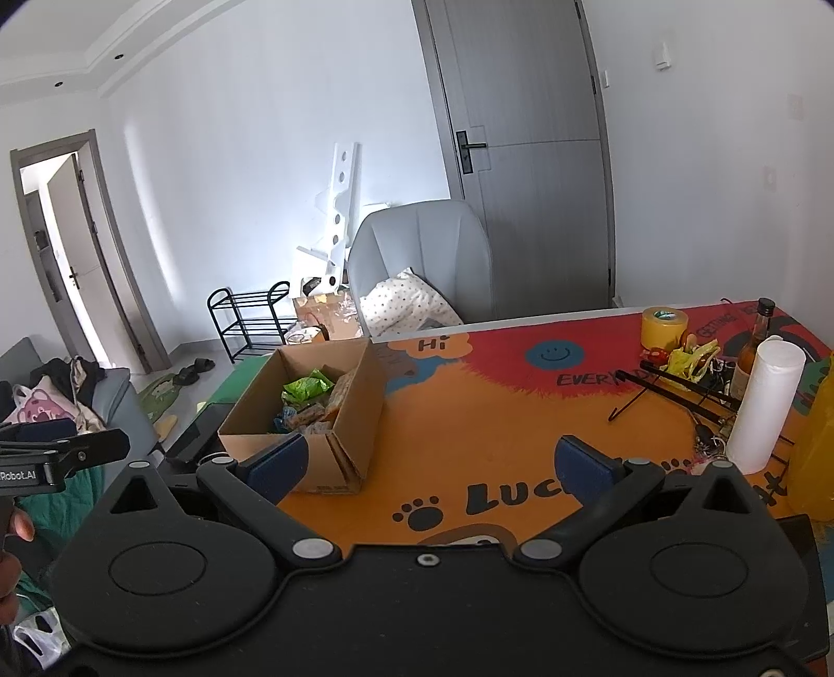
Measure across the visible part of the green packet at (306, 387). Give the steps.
Physical size ≈ 7.1 cm
Edge pixels: (283, 400), (327, 377)
Size in the image = √((327 - 283)² + (400 - 377)²) = 50 px
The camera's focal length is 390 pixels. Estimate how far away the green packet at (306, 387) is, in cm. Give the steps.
Depth = focal length · physical size / size in the image = 390 · 7.1 / 50 = 55.4 cm
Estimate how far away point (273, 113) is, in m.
1.821
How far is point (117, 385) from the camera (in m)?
1.366
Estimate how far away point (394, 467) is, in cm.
45.1
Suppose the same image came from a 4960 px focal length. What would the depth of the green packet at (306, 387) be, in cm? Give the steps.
Depth = focal length · physical size / size in the image = 4960 · 7.1 / 50 = 704.3 cm
